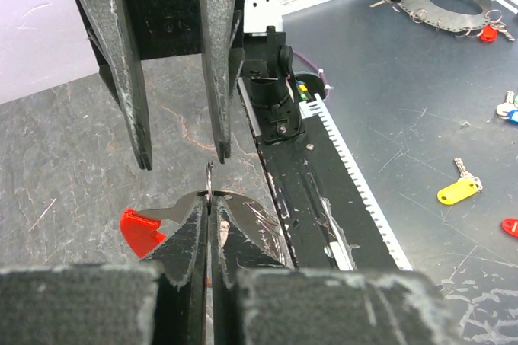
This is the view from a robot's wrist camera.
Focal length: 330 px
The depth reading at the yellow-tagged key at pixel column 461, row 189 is 16.5 inches.
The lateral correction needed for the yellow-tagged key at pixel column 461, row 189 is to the right.
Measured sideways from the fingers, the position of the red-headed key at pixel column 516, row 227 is 14.0 inches to the right.
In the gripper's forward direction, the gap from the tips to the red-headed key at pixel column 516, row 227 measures 4.0 inches.
